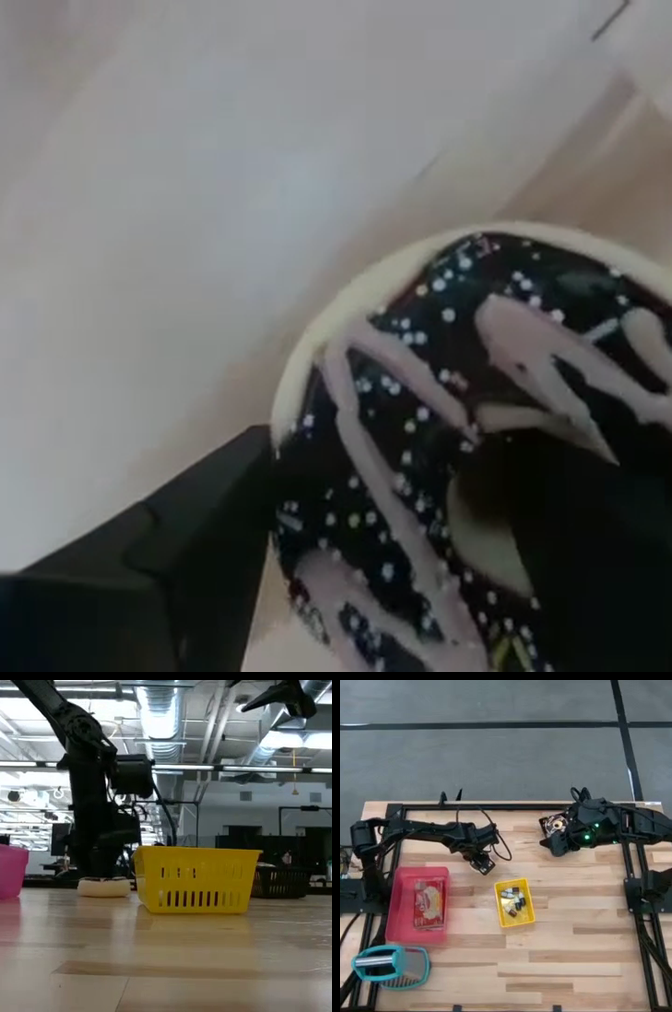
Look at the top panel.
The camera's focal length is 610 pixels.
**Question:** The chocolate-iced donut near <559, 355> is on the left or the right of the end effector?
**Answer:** I'd say right.

